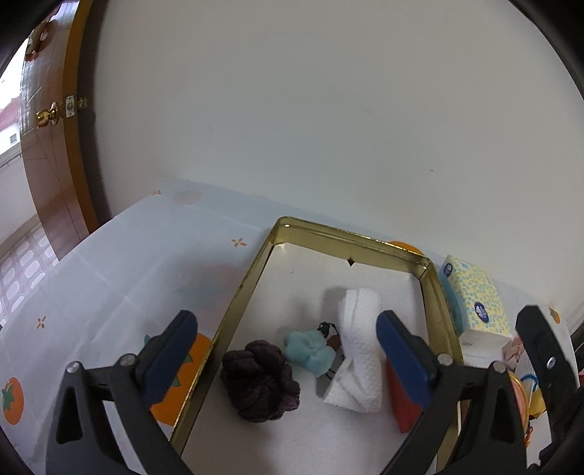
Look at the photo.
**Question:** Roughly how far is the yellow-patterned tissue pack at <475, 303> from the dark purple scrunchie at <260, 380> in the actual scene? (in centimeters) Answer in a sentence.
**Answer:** The Euclidean distance from the yellow-patterned tissue pack at <475, 303> to the dark purple scrunchie at <260, 380> measures 23.5 centimeters.

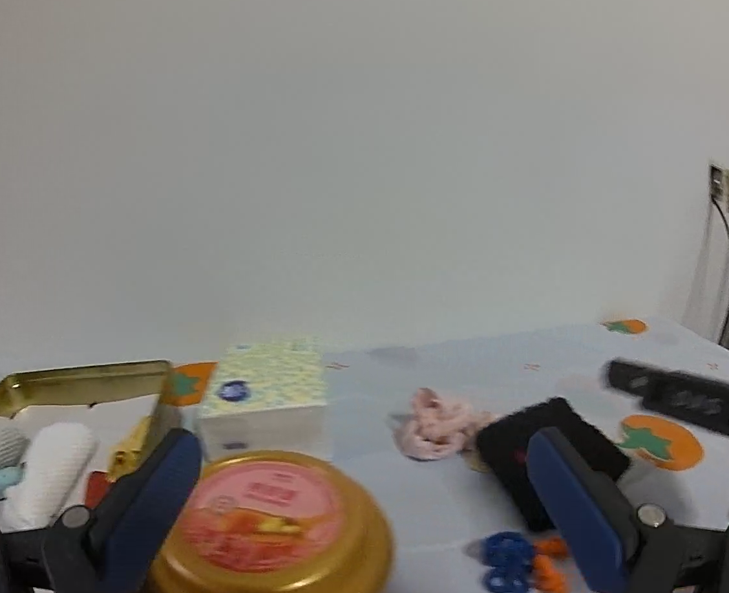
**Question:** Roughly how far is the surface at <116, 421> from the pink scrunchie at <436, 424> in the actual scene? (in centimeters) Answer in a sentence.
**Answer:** The Euclidean distance from the surface at <116, 421> to the pink scrunchie at <436, 424> measures 26.8 centimeters.

